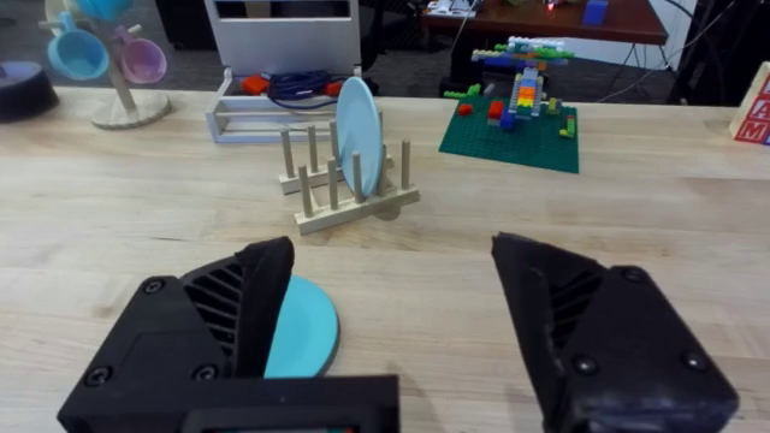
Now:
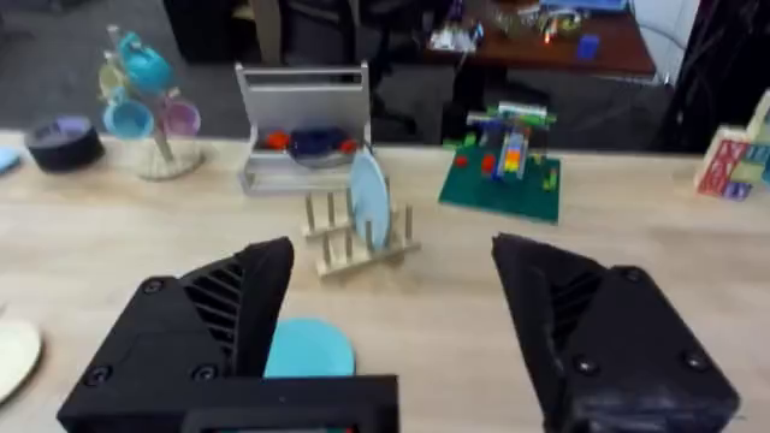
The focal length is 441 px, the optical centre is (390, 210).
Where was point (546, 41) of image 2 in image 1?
[550, 7]
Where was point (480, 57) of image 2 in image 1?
[481, 22]
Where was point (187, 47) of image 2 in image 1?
[174, 29]
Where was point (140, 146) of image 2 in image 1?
[98, 95]
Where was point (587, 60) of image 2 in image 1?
[595, 25]
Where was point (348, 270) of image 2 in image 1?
[332, 220]
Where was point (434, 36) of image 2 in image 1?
[431, 3]
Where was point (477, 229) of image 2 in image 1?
[484, 180]
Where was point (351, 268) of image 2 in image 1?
[337, 218]
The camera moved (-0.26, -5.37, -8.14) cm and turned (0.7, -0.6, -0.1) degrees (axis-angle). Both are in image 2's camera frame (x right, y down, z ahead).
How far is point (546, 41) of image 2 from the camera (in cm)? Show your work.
Same point in image 1: (550, 7)
Lens distortion: small
Without the rotation = (550, 7) rotated by (-0.7, 0.6, 0.1) degrees = (555, 13)
Parallax in y = 13 - 41 = -28 px
Pixels from centre = 13 - 210 = -197 px
Depth = (focal length * move down - pixels from centre * move ahead) / parallax = (441 * (-5.37) - (-197) * (-8.14)) / (-28) = (-2368.17 - 1603.58) / (-28) = -3971.75 / (-28) = 141.8 cm
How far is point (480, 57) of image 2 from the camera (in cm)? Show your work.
Same point in image 1: (481, 22)
Lens distortion: small
Without the rotation = (481, 22) rotated by (-0.7, 0.6, 0.1) degrees = (486, 28)
Parallax in y = 28 - 57 = -29 px
Pixels from centre = 28 - 210 = -182 px
Depth = (focal length * move down - pixels from centre * move ahead) / parallax = (441 * (-5.37) - (-182) * (-8.14)) / (-29) = (-2368.17 - 1481.48) / (-29) = -3849.65 / (-29) = 132.7 cm
